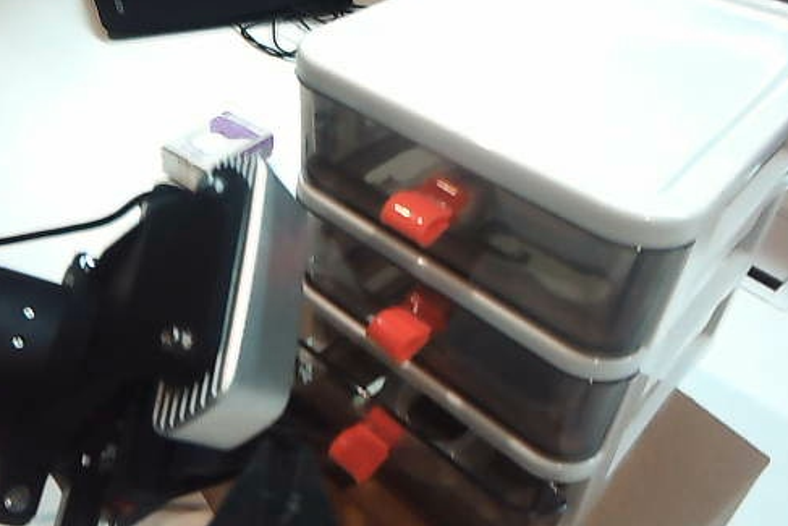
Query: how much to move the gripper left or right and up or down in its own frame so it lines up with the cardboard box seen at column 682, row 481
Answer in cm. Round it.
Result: 13 cm right and 17 cm down
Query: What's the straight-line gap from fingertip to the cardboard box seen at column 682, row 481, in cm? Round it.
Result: 25 cm
